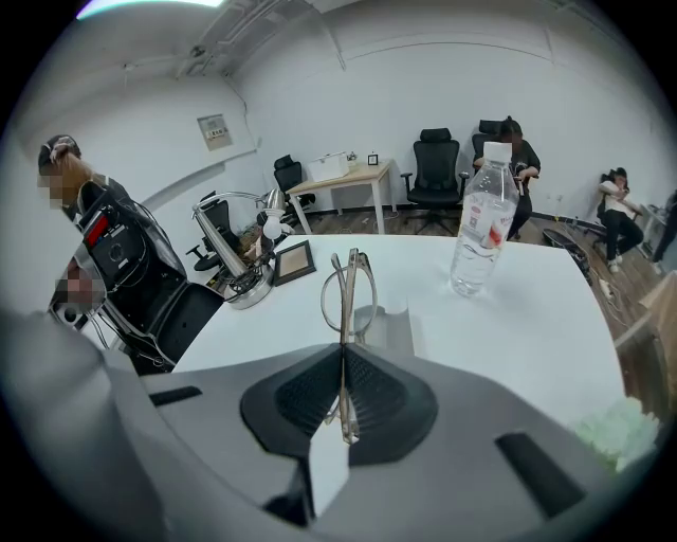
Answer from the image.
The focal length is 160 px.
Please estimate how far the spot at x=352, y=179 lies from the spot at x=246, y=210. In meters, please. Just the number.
1.98

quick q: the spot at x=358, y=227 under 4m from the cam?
Yes

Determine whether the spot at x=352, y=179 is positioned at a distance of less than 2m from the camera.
Yes

